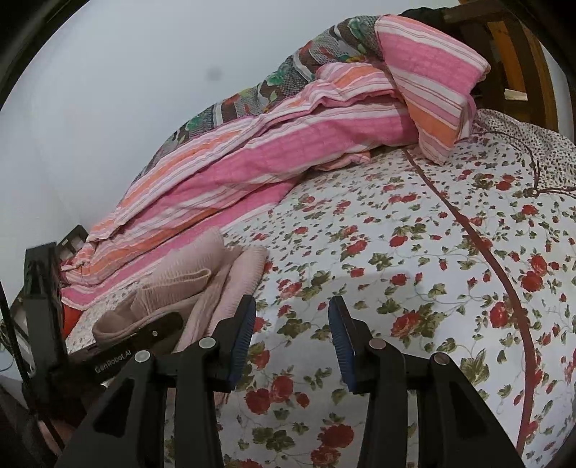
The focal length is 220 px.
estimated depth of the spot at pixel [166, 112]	57.9 centimeters.
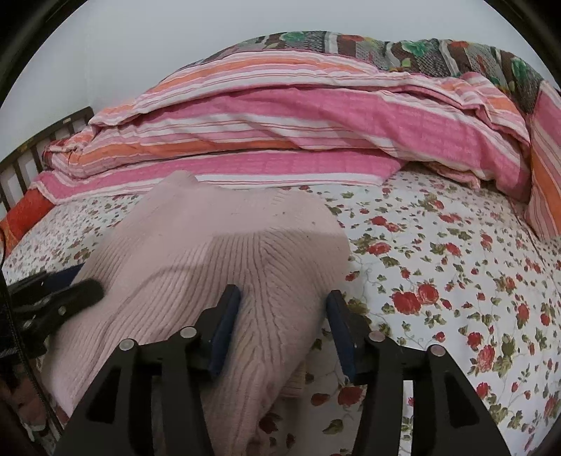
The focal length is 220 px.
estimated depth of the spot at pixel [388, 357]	6.1 centimeters.
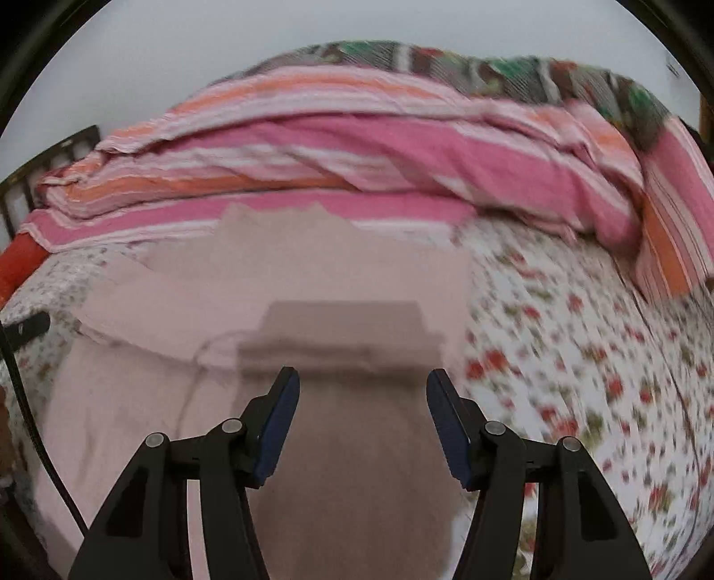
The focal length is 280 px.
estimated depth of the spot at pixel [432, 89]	30.9 centimeters.
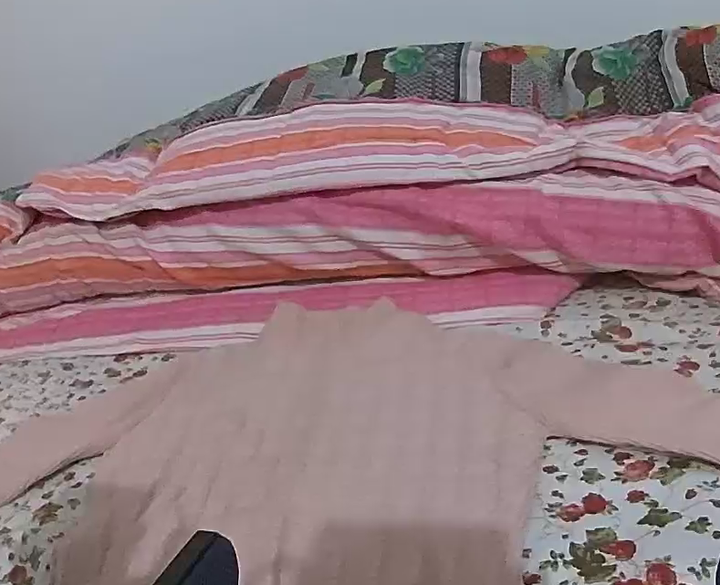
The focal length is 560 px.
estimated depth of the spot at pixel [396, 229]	62.8 centimeters.
